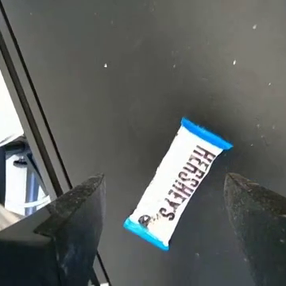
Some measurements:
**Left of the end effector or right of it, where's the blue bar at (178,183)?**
The blue bar at (178,183)? right.

